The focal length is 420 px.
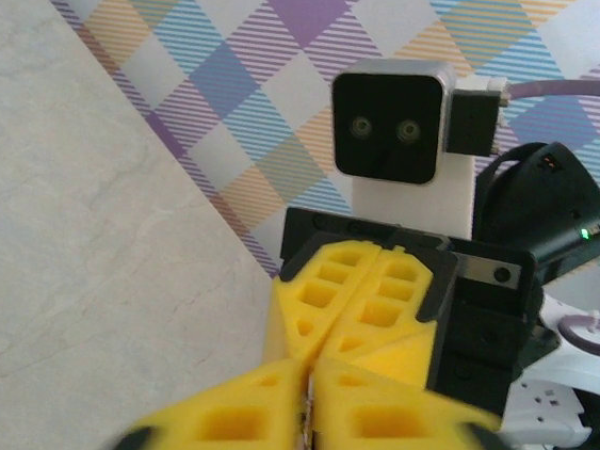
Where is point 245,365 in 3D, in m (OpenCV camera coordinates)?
(-0.071, 0.182, 0.546)

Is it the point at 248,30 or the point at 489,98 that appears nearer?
the point at 489,98

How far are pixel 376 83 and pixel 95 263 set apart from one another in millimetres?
396

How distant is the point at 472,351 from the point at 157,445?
0.131 meters

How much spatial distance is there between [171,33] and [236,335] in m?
0.480

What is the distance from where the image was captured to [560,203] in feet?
0.660

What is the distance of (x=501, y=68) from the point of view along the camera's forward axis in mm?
579

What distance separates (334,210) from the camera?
70.7cm

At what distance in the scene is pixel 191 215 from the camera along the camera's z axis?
2.041ft

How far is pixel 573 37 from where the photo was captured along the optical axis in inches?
21.56

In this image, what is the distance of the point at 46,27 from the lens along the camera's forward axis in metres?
0.582

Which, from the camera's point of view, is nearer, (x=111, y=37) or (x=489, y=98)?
(x=489, y=98)

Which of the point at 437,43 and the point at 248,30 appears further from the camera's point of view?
the point at 248,30

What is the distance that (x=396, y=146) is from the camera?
6.10 inches

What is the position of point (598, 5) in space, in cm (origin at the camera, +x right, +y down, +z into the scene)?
(38.6, -28.3, 53.0)

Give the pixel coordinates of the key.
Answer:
(308, 418)

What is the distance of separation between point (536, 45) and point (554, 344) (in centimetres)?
45.5

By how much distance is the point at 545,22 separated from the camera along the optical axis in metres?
0.548
